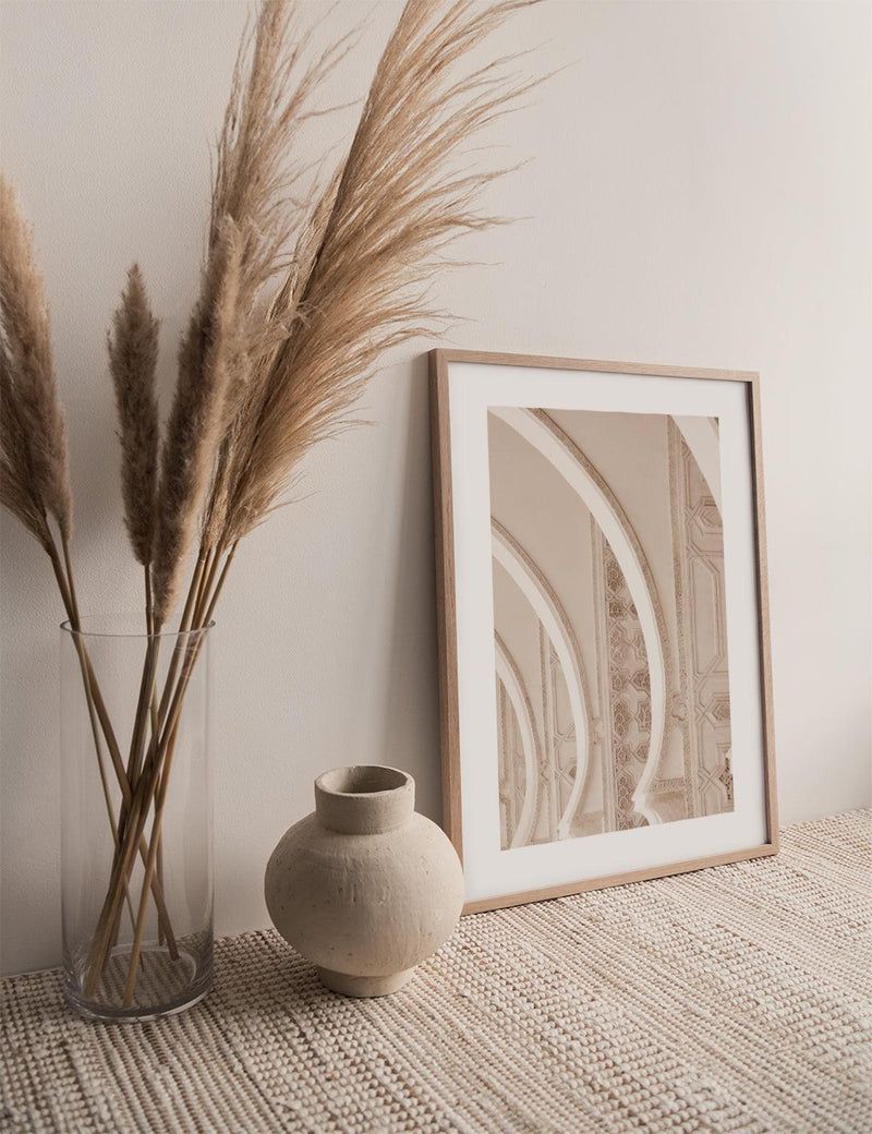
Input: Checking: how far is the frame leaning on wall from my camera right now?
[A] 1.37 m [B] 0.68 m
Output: A
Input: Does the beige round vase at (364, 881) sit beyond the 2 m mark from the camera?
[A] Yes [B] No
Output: B
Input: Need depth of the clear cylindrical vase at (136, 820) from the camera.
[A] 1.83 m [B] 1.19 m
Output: B
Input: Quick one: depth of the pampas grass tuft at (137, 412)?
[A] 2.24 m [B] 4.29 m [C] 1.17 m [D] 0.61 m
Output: C
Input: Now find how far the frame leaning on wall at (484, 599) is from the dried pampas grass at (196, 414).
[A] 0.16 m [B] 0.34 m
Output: B
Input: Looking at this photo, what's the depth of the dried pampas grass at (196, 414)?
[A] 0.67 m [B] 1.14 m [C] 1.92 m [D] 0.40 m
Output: B
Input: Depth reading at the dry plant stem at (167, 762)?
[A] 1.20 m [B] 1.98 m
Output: A
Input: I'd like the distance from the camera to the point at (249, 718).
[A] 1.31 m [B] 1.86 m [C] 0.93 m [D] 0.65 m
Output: A
